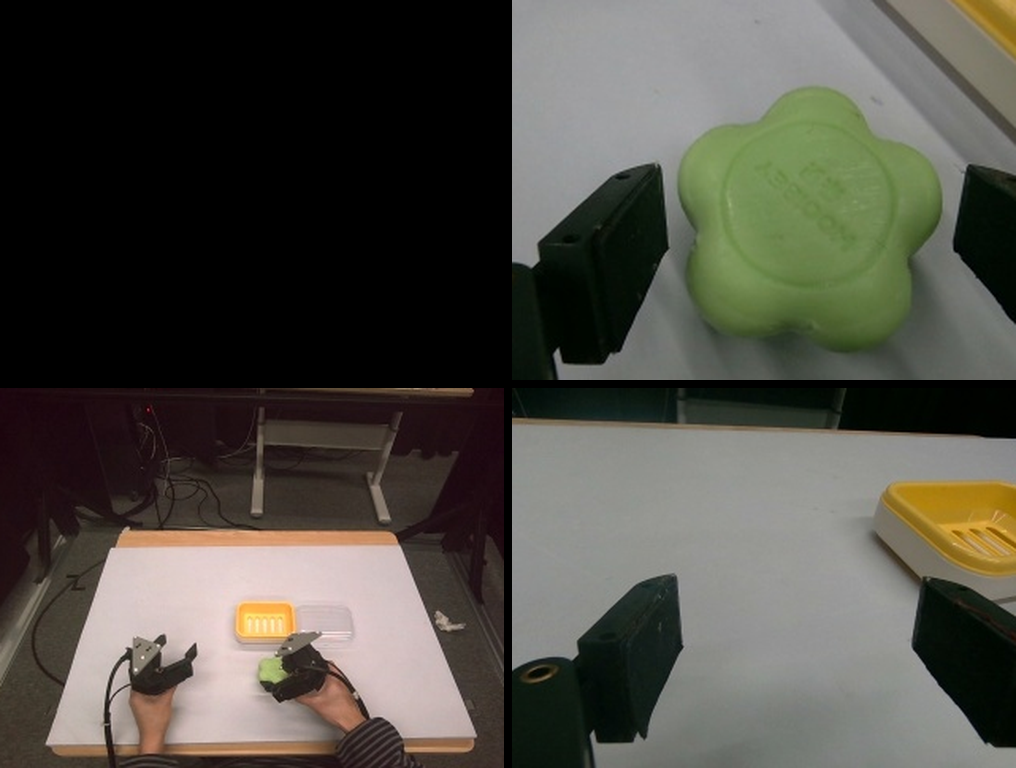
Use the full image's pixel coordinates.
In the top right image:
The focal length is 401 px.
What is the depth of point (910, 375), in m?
0.106
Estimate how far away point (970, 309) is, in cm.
11.2
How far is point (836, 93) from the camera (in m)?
0.104
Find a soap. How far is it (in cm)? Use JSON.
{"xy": [811, 220], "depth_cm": 8.7}
